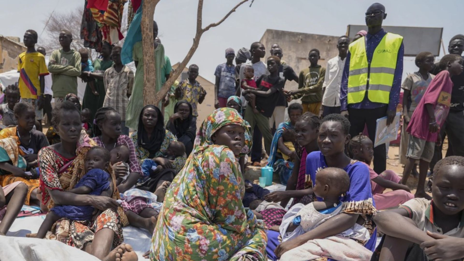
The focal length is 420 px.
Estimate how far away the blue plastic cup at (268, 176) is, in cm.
569.1
